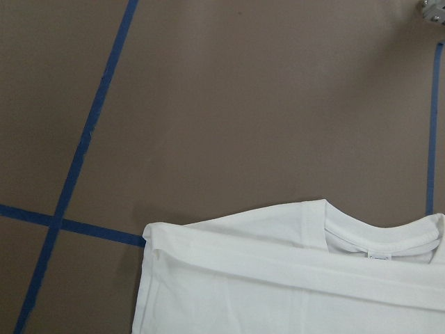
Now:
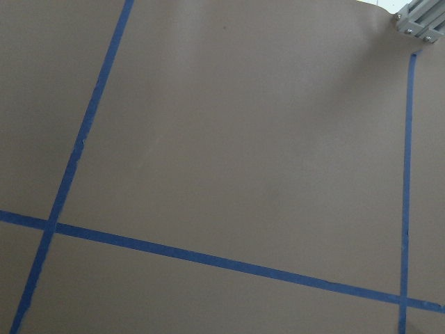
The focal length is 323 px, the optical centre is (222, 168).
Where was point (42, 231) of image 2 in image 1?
[47, 227]
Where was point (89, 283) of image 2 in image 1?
[95, 282]
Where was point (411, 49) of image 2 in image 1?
[438, 37]
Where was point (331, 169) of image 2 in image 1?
[351, 165]
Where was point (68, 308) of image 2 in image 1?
[74, 308]
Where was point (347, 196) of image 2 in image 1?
[367, 194]
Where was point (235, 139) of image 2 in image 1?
[249, 132]
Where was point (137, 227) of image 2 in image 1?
[146, 224]
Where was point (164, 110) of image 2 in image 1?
[175, 101]
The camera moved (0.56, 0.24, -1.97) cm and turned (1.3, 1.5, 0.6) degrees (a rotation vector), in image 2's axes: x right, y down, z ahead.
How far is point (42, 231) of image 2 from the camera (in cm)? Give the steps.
Match in image 1: (47, 227)
Lens distortion: small
Corrected for the turn = (47, 227) rotated by (-1.3, -1.5, -0.6) degrees = (36, 237)
Disparity in x = 36 − 42 = -6 px, too small to triangulate
Depth by eye ≈ 31.4 cm
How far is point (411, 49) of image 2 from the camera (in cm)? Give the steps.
Match in image 1: (438, 37)
Lens distortion: small
Corrected for the turn = (438, 37) rotated by (-1.3, -1.5, -0.6) degrees = (423, 45)
Disparity in x = 423 − 411 = 12 px
Pixels from centre = 423 − 222 = 201 px
Depth = (focal length × move right − pixels from centre × move ahead) / disparity = (323 × 0.56 − 201 × (-1.97)) / 12 = (180.88 − (-395.97)) / 12 = 576.85 / 12 = 48.1 cm
